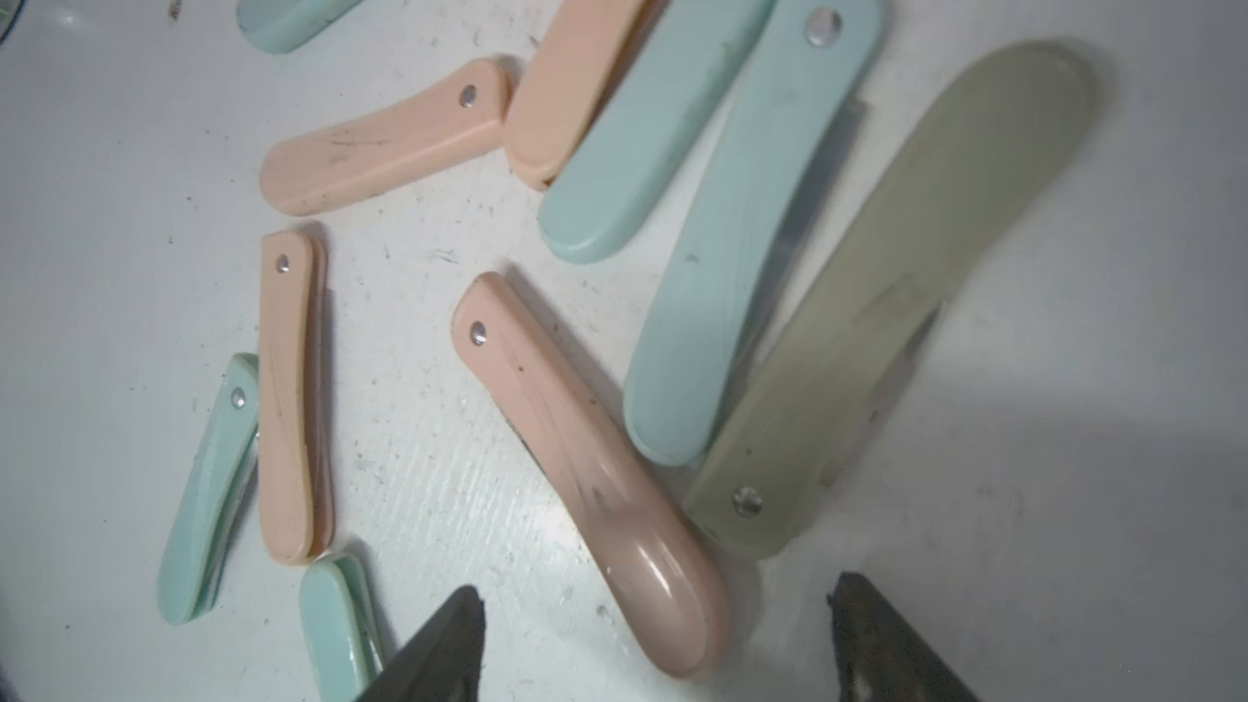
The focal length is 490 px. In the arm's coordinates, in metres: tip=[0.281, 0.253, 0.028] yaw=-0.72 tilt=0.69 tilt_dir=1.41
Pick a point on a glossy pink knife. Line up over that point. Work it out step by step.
Glossy pink knife: pixel (596, 481)
Going straight down, the gripper lands at: (642, 597)
Offset right in the image ~ -0.010 m
Offset up in the image ~ 0.020 m
Image right, in the arm's axes = (cos(yaw), sin(yaw)) = (cos(-0.72), sin(-0.72)) = (0.752, -0.659)
Image up, in the arm's axes = (-sin(yaw), cos(yaw)) = (0.659, 0.752)
Move = offset right * image right + offset up * image up = -0.010 * (0.752, -0.659) + 0.020 * (0.659, 0.752) = (0.006, 0.022) m
New position = tip + move = (0.281, 0.253) + (0.006, 0.022) = (0.287, 0.275) m
Length of the move = sqrt(0.006**2 + 0.022**2) = 0.023 m
Lined up before moving (within 0.02 m)? 0.023 >= 0.02, so no
